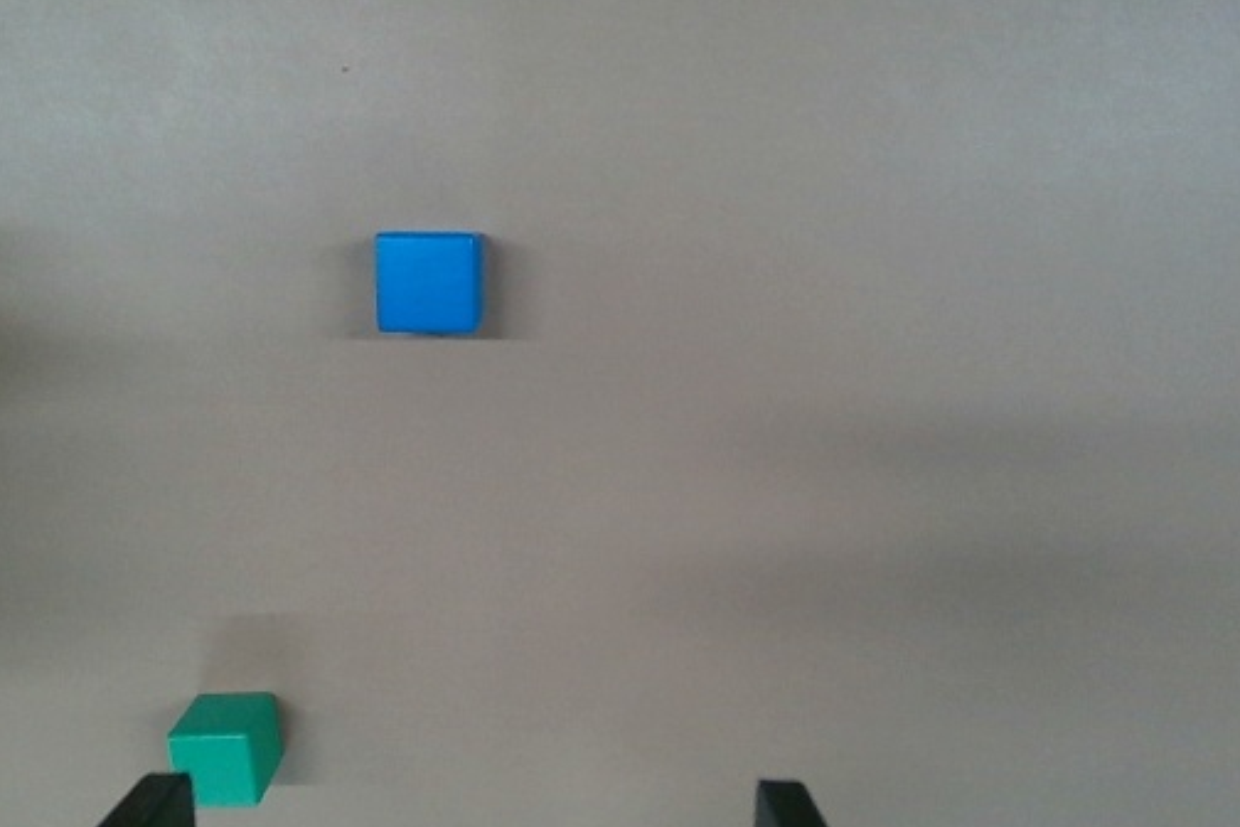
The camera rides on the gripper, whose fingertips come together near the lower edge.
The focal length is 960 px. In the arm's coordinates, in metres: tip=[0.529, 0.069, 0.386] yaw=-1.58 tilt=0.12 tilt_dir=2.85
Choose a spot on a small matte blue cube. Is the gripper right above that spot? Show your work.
Small matte blue cube: pixel (429, 269)
Going straight down, the gripper lands at: (543, 406)
Offset right in the image ≈ -0.056 m
Offset up in the image ≈ 0.079 m
Image right, in the arm's axes = (cos(yaw), sin(yaw)) = (cos(-1.58), sin(-1.58)) = (-0.009, -1.000)
Image up, in the arm's axes = (-sin(yaw), cos(yaw)) = (1.000, -0.009)
Move = offset right * image right + offset up * image up = -0.056 * (-0.009, -1.000) + 0.079 * (1.000, -0.009) = (0.080, 0.055) m
Target = tip + move = (0.529, 0.069) + (0.080, 0.055) = (0.609, 0.124) m
Length of the move = sqrt(0.080^2 + 0.055^2) = 0.097 m
Lined up (within 0.02 m)? 0.097 >= 0.02, so no
